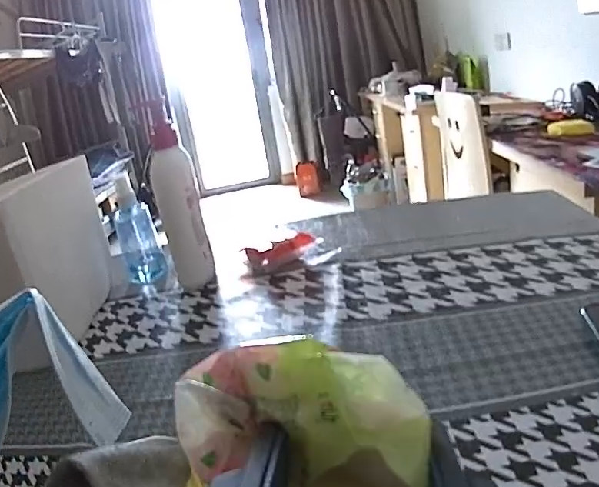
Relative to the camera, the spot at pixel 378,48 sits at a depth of 3.60 m.
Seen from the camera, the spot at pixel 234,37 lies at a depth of 3.75 m.
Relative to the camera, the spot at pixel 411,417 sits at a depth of 0.10 m.
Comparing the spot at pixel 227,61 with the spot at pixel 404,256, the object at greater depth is the spot at pixel 227,61.
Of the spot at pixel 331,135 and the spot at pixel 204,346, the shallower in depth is the spot at pixel 204,346.
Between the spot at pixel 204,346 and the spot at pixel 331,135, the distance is 3.13 m.
